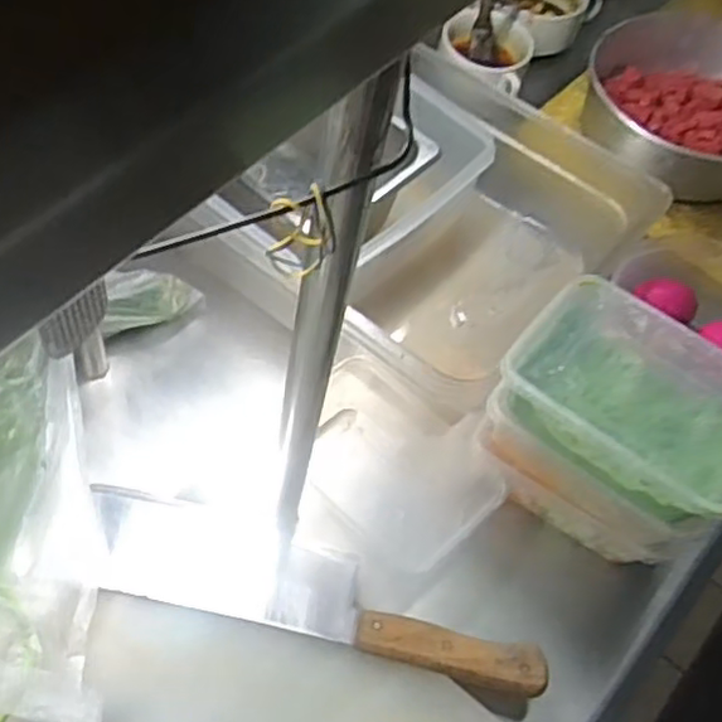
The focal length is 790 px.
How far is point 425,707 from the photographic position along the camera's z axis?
539 mm

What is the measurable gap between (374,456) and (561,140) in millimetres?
373

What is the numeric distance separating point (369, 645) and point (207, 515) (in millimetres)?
164

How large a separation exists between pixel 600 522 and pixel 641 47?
1.959ft

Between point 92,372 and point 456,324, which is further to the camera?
point 456,324

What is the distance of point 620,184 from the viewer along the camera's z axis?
2.621 ft

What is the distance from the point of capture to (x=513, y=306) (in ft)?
2.588

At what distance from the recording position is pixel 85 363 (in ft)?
2.171

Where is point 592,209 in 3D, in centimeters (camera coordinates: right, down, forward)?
(21.1, -13.5, 80.3)

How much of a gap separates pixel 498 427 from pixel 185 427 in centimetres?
25.4

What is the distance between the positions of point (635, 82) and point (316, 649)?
731 mm

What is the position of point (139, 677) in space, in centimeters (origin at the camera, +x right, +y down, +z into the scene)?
(-15.5, 22.2, 52.0)

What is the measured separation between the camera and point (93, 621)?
0.529 metres

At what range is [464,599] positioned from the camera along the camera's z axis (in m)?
0.622

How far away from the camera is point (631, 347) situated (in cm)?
61.3

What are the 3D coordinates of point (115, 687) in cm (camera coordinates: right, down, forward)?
(-17.1, 22.7, 51.2)

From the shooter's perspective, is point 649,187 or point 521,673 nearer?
point 521,673

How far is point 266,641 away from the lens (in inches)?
21.60

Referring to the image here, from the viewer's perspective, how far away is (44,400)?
1.985 ft

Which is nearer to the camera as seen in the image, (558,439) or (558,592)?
(558,439)

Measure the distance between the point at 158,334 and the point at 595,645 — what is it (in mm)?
453

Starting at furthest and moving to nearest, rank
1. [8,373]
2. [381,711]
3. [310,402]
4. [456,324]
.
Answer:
[456,324] → [8,373] → [381,711] → [310,402]

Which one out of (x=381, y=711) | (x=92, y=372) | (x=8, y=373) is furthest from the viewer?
(x=92, y=372)
